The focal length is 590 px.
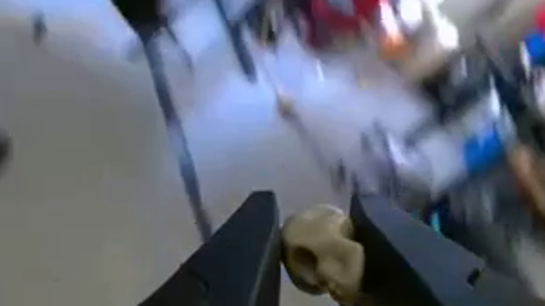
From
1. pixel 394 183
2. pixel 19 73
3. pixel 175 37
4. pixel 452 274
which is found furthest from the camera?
pixel 394 183

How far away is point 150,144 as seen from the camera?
226.4cm

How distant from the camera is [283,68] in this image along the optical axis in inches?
144.12

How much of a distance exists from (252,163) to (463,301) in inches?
104.96

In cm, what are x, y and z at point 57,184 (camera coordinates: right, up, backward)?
(-66.0, -9.6, -181.2)

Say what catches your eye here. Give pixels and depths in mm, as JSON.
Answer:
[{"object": "small pale skull-like trinket", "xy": [319, 259], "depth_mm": 91}]

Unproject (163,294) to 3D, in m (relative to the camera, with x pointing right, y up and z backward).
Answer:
(-0.012, -0.016, -0.068)

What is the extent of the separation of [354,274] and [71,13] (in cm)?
252.5

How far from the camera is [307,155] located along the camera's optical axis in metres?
3.186

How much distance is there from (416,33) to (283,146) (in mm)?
2480

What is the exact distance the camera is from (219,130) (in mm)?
2697

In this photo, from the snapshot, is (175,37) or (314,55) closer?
(175,37)

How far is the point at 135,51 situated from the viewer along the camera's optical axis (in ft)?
8.485

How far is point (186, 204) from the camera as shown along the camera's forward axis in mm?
2200

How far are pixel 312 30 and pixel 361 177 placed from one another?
4.630ft

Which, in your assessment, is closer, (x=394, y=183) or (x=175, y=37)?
(x=175, y=37)

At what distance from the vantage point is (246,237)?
0.276 ft

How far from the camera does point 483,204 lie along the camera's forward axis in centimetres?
293.8
